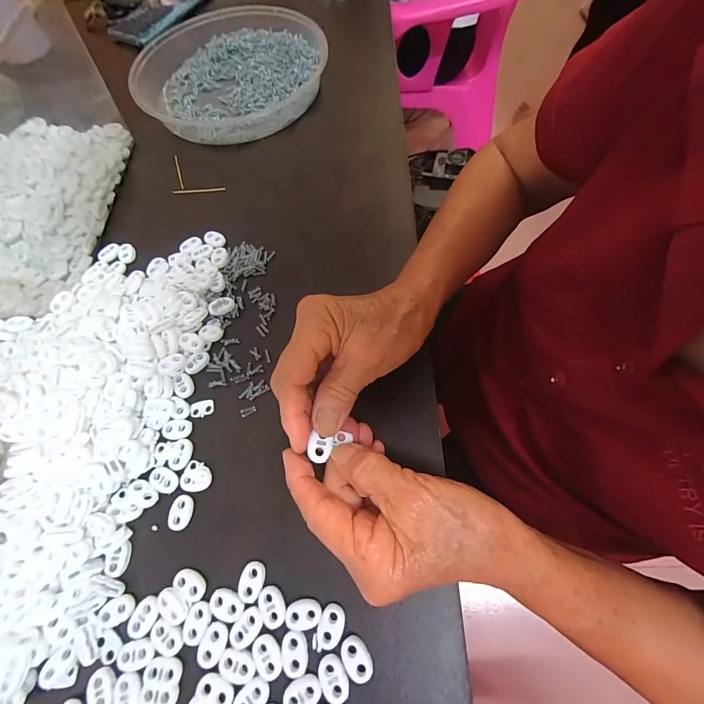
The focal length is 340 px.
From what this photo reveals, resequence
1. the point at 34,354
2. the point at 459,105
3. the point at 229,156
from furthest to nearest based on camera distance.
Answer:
the point at 459,105, the point at 229,156, the point at 34,354

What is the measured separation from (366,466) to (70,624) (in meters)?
0.220

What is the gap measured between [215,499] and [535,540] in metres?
0.209

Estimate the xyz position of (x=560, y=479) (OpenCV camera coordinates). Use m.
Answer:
(0.168, 0.102, 0.274)

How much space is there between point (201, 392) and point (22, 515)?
0.432 feet

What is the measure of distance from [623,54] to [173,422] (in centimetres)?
37.8

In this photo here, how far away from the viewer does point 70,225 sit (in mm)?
349

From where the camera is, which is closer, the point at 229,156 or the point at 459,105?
the point at 229,156

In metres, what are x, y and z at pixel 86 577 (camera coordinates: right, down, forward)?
(-0.173, 0.147, 0.232)

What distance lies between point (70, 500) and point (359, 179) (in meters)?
0.375

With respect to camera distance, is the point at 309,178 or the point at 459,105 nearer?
the point at 309,178

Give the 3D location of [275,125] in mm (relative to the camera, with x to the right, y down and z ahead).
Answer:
(-89, -265, 400)

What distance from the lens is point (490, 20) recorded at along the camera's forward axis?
81.8cm

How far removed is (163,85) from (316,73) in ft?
0.680

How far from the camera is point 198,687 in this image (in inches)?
8.25

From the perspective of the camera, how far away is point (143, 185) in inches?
15.54

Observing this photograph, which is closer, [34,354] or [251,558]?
[251,558]

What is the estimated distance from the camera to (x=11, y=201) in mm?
357

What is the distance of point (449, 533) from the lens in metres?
0.164

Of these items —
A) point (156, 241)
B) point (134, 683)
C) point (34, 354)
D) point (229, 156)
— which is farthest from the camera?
point (229, 156)

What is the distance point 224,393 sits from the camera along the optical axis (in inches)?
11.19

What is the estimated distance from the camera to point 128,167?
0.405m

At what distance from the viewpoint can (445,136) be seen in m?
1.482
